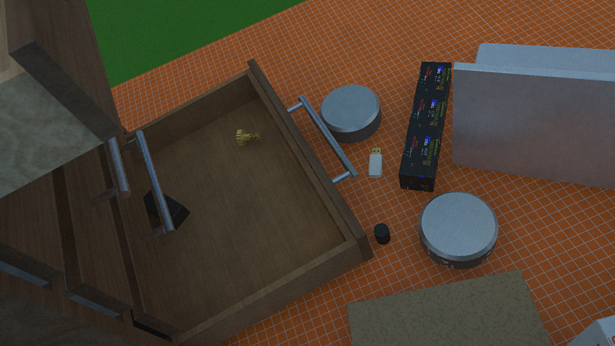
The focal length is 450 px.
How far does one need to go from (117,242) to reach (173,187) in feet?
0.795

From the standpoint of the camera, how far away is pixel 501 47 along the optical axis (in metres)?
0.636

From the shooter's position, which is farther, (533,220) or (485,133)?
(533,220)

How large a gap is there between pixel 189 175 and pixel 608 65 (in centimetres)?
58.3

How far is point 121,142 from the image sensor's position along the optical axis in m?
0.571

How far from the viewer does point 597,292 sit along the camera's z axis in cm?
45.5

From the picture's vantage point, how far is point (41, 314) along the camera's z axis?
0.941 ft

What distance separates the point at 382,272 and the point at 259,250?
153 mm

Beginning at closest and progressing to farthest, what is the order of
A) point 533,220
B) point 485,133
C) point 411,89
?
point 485,133
point 533,220
point 411,89

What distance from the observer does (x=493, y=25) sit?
67.9 cm

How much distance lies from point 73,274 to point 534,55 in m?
0.610

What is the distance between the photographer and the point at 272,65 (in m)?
0.750

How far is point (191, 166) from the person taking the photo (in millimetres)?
653

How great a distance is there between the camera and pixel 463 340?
0.412 metres

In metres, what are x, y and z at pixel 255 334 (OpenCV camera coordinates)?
(-0.060, 0.187, 0.517)

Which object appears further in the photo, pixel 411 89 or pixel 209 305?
pixel 411 89

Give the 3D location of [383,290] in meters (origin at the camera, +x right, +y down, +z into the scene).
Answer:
(0.086, 0.134, 0.508)

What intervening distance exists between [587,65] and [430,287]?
382mm

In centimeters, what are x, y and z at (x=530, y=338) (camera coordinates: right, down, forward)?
(20.0, 14.8, 40.0)

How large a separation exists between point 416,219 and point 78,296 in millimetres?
372

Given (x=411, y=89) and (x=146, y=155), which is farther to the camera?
(x=411, y=89)

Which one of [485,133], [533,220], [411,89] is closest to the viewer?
[485,133]

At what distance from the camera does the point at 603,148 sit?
0.438 m
